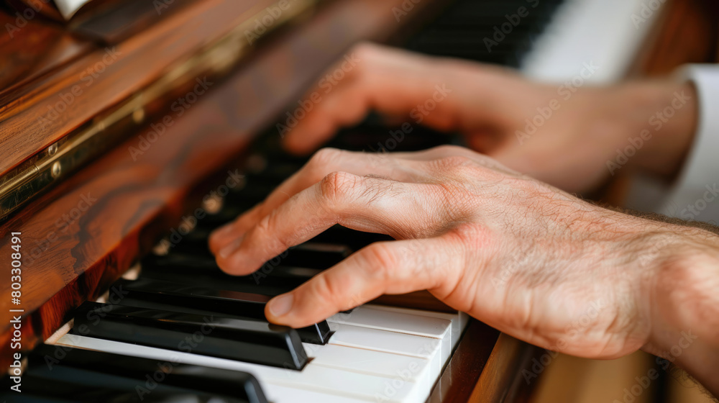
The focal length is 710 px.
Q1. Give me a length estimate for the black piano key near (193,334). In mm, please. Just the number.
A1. 90

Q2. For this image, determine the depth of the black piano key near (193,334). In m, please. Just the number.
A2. 0.274

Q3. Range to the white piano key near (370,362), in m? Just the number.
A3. 0.263

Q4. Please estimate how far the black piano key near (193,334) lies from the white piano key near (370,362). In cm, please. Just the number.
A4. 7.0

